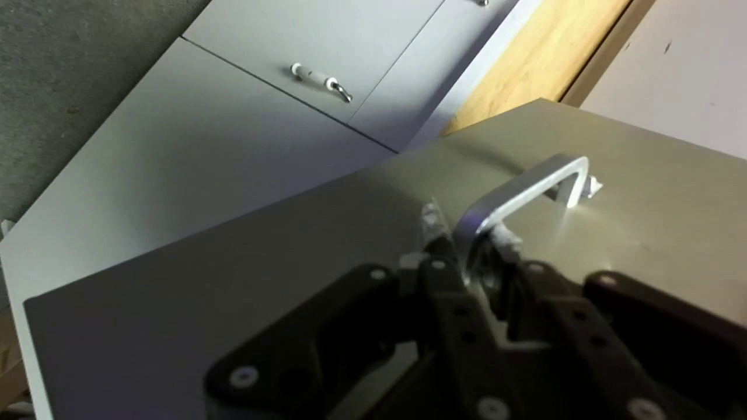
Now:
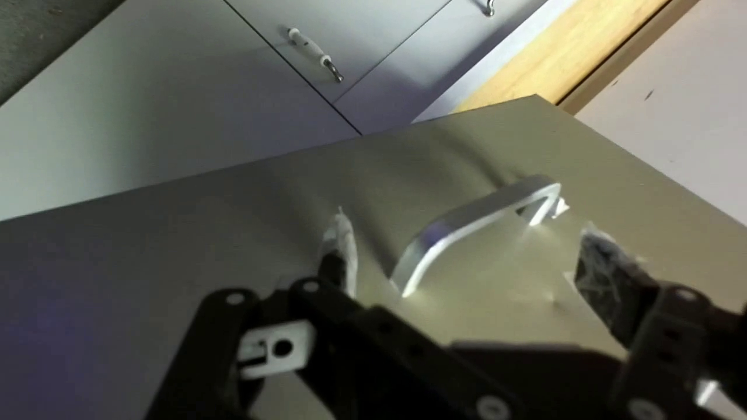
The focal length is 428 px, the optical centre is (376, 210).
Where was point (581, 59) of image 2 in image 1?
[587, 30]
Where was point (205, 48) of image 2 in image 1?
[214, 105]
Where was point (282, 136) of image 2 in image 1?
[303, 166]
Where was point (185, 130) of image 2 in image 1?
[207, 185]
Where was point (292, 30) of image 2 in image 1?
[294, 66]
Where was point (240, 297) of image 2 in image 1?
on the gripper
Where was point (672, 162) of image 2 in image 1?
[713, 108]
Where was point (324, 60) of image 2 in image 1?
[331, 83]
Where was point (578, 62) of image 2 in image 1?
[584, 34]
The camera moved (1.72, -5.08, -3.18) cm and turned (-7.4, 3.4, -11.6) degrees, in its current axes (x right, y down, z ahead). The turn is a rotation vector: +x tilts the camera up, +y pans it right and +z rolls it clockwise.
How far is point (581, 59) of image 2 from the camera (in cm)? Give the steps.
Same point in image 1: (587, 30)
Lens distortion: small
With the camera's turn undone = (587, 30) rotated by (7.4, -3.4, 11.6) degrees = (605, 14)
Parallax in y = 14 - 59 = -45 px
Pixels from centre = 14 - 210 = -196 px
Depth = (focal length * move down - pixels from centre * move ahead) / parallax = (428 * (-5.08) - (-196) * (-3.18)) / (-45) = (-2174.24 - 623.28) / (-45) = -2797.52 / (-45) = 62.2 cm
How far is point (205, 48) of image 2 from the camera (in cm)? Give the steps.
Same point in image 1: (214, 105)
Lens distortion: small
With the camera's turn undone = (214, 105) rotated by (7.4, -3.4, 11.6) degrees = (208, 5)
Parallax in y = 5 - 48 = -43 px
Pixels from centre = 5 - 210 = -205 px
Depth = (focal length * move down - pixels from centre * move ahead) / parallax = (428 * (-5.08) - (-205) * (-3.18)) / (-43) = (-2174.24 - 651.9) / (-43) = -2826.14 / (-43) = 65.7 cm
